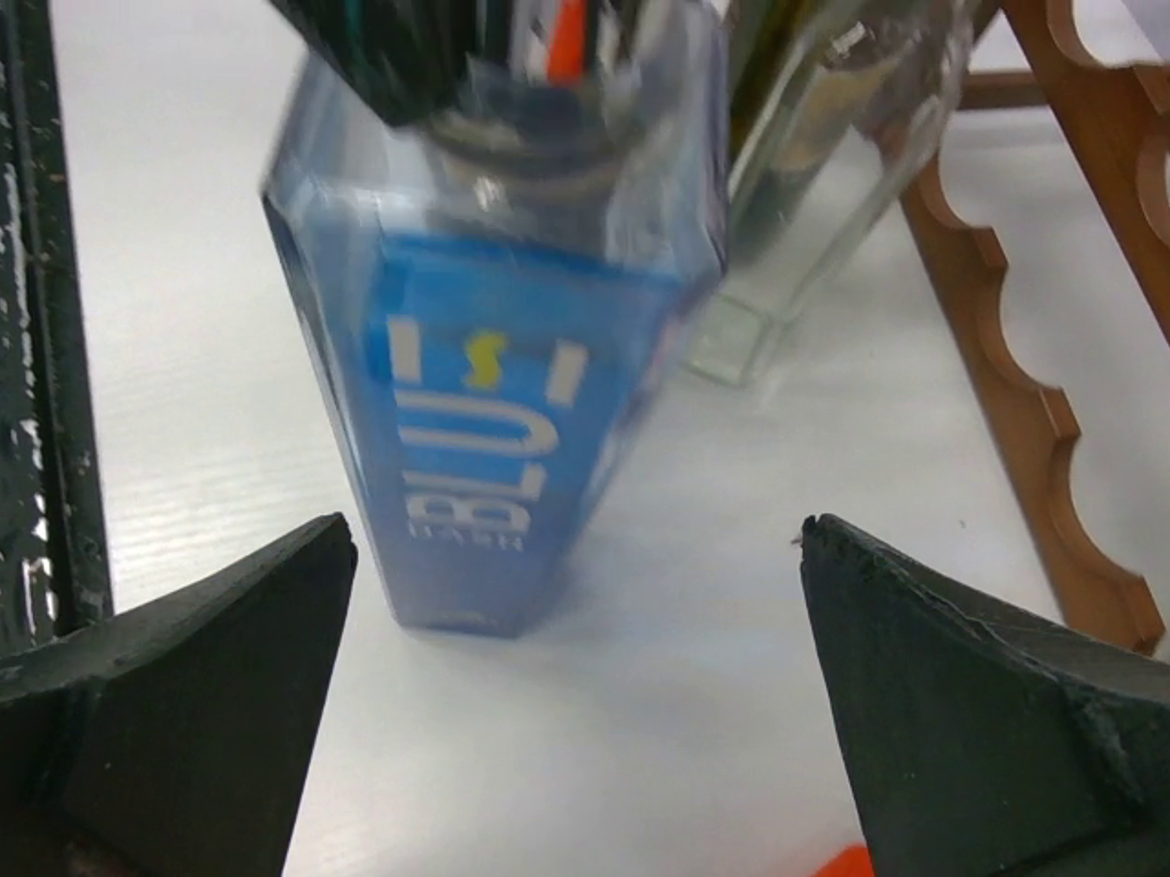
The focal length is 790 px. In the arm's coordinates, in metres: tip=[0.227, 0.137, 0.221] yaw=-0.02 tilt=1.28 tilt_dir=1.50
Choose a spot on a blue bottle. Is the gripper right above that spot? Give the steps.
Blue bottle: pixel (498, 236)
Going straight down, the gripper lands at: (503, 662)
Error right in the picture ≈ -0.018 m
Error up in the picture ≈ 0.021 m
Picture right, in the arm's axes = (cos(yaw), sin(yaw)) = (cos(-0.02), sin(-0.02)) = (1.000, -0.020)
Picture up, in the arm's axes = (-sin(yaw), cos(yaw)) = (0.020, 1.000)
Move = error right · picture right + error up · picture up = -0.018 · (1.000, -0.020) + 0.021 · (0.020, 1.000) = (-0.018, 0.021) m
Target = tip + move = (0.227, 0.137) + (-0.018, 0.021) = (0.209, 0.158) m
Length of the move = √((-0.018)² + 0.021²) = 0.028 m
Lined up (within 0.02 m)? 0.028 ≥ 0.02, so no
